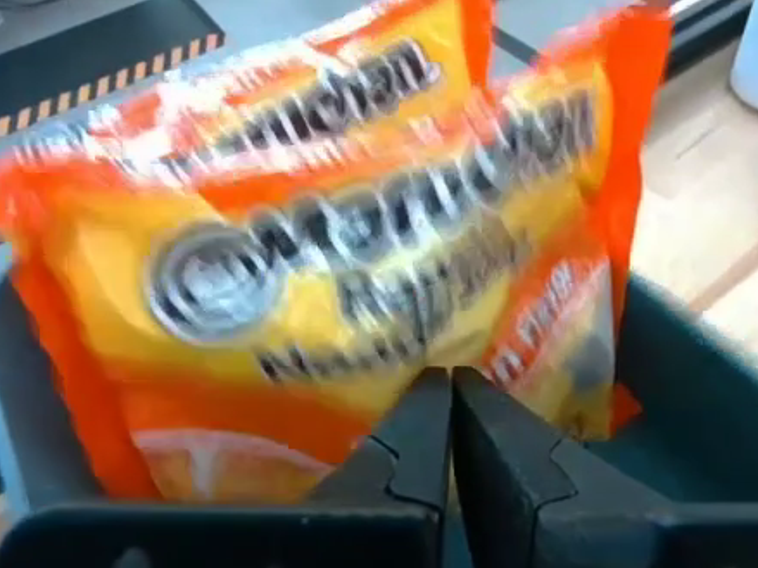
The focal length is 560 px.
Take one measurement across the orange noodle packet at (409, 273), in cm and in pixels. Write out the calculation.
Actual size ≈ 12.0 cm
Edges: (54, 361), (634, 218)
Apparent size = √((634 - 54)² + (361 - 218)²) = 597 px
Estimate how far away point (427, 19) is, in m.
0.139
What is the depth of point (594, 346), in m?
0.131
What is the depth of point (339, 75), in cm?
12.9
